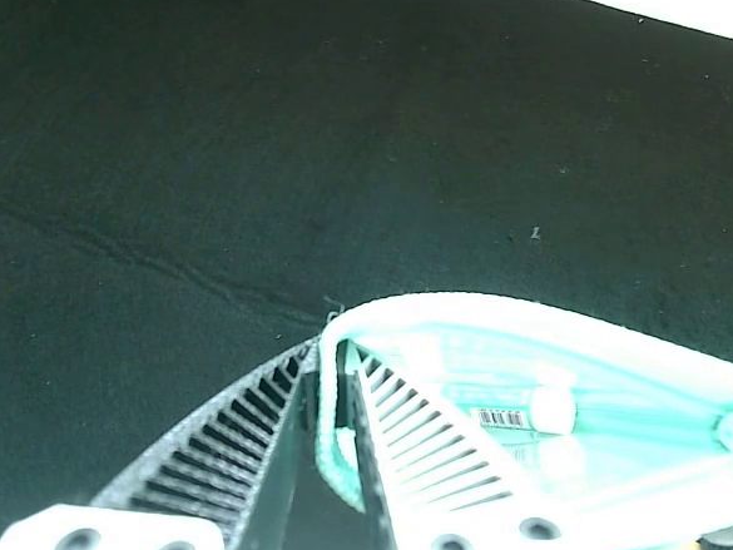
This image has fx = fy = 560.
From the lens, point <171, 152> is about 34.2 cm away.
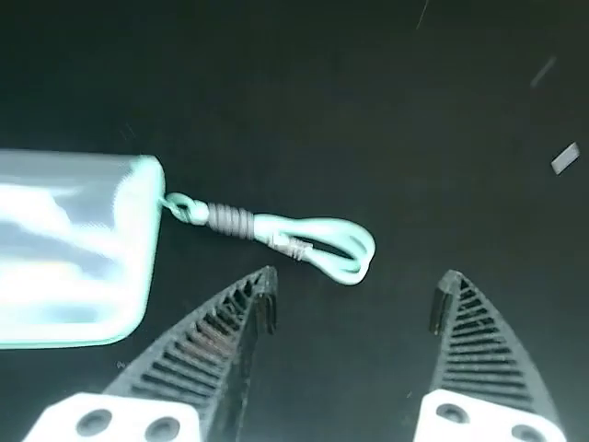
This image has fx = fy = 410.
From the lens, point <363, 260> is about 31.6 cm away.
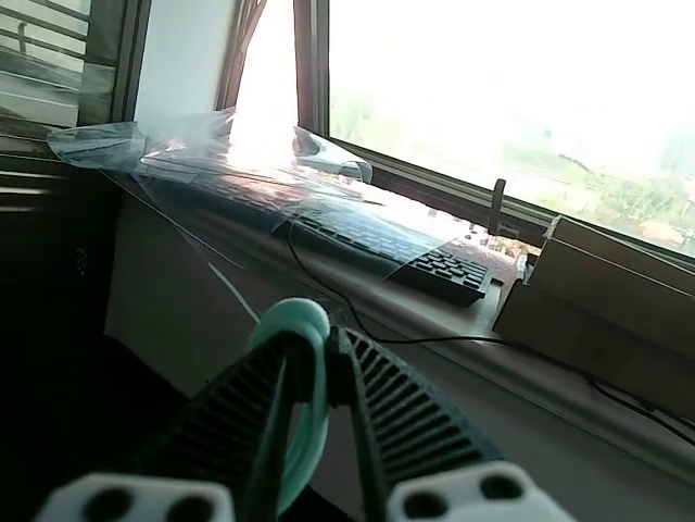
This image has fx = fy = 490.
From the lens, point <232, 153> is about 63.6 cm away.
